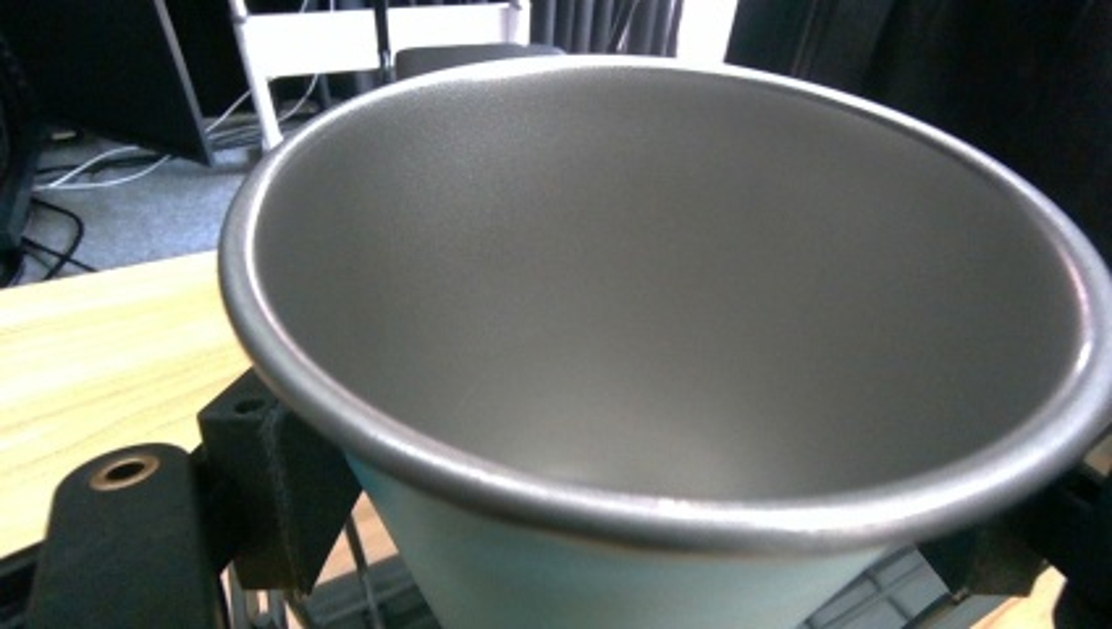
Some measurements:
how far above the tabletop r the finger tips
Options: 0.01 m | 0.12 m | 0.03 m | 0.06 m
0.12 m
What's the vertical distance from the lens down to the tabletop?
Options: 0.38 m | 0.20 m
0.20 m
